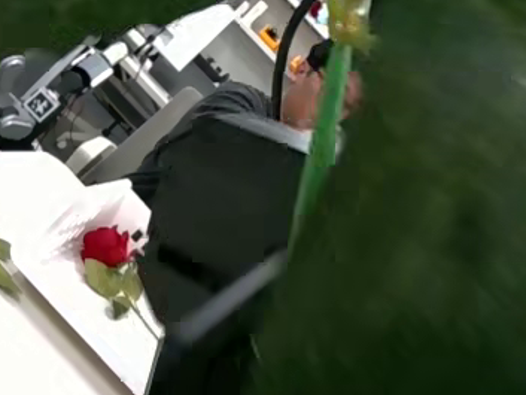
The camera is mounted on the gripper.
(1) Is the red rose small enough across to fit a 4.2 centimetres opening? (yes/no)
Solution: no
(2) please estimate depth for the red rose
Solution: 85.3 centimetres
